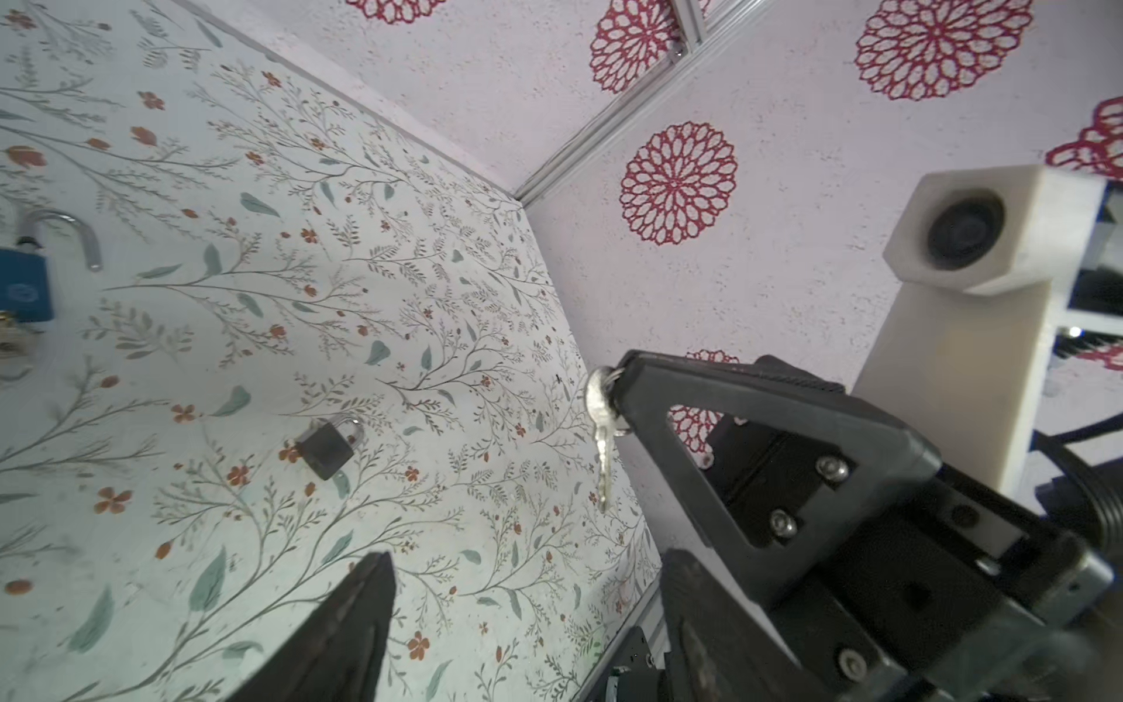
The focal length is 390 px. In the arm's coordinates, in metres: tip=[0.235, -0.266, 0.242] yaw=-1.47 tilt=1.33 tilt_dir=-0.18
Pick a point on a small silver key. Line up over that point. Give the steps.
Small silver key: pixel (602, 376)
Spot straight below the gripper: (190, 661)
Offset right in the picture ≈ 0.007 m
Offset up in the picture ≈ 0.048 m
Picture right, in the arm's axes = (cos(yaw), sin(yaw)) = (cos(-1.47), sin(-1.47)) = (0.101, -0.995)
Picture up, in the arm's axes = (-sin(yaw), cos(yaw)) = (0.995, 0.101)
Move = offset right × picture right + offset up × picture up = 0.007 × (0.101, -0.995) + 0.048 × (0.995, 0.101) = (0.048, -0.002) m
New position = tip + move = (0.235, -0.266) + (0.048, -0.002) = (0.283, -0.268) m
Length of the move = √(0.048² + (-0.002)²) = 0.048 m
Lined up to begin with (within 0.02 m)? 0.048 ≥ 0.02, so no
